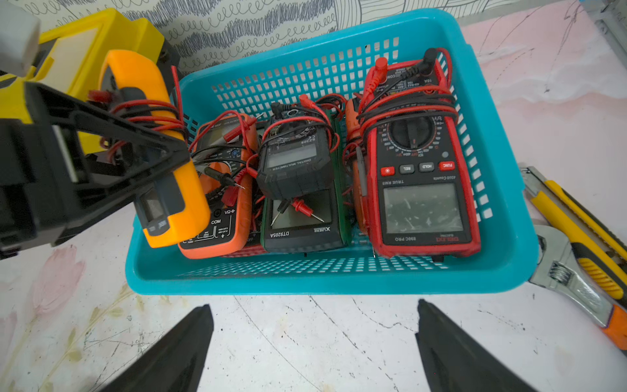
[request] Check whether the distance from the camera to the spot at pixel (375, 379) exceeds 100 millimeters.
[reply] Yes
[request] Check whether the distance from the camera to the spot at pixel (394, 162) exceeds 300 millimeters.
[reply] No
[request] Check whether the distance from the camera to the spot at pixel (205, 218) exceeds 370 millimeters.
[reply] No
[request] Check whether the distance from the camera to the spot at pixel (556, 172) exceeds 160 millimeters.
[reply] Yes
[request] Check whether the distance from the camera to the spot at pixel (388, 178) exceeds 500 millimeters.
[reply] No
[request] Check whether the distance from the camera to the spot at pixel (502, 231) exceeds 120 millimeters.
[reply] Yes
